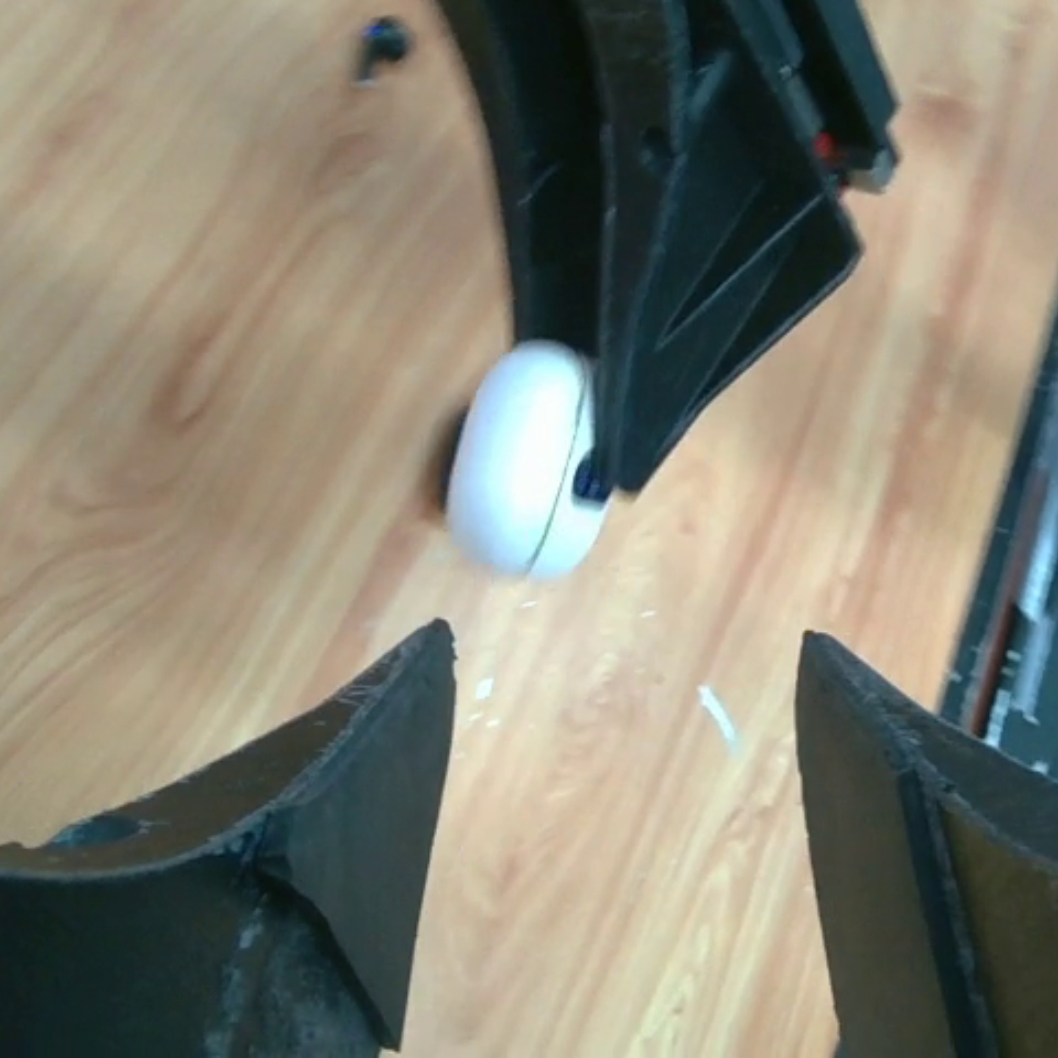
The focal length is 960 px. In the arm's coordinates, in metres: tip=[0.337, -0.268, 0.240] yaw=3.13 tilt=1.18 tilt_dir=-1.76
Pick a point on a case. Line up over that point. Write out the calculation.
Case: at (521, 461)
Where the gripper would land: (375, 721)
Offset right in the picture ≈ -0.004 m
Offset up in the picture ≈ 0.046 m
Picture right, in the arm's axes = (cos(yaw), sin(yaw)) = (cos(3.13), sin(3.13)) = (-1.000, 0.012)
Picture up, in the arm's axes = (-sin(yaw), cos(yaw)) = (-0.012, -1.000)
Move = offset right × picture right + offset up × picture up = -0.004 × (-1.000, 0.012) + 0.046 × (-0.012, -1.000) = (0.003, -0.046) m
Target = tip + move = (0.337, -0.268) + (0.003, -0.046) = (0.340, -0.314) m
Length of the move = √(0.003² + (-0.046)²) = 0.046 m
Already lined up (within 0.02 m)? 0.046 ≥ 0.02, so no
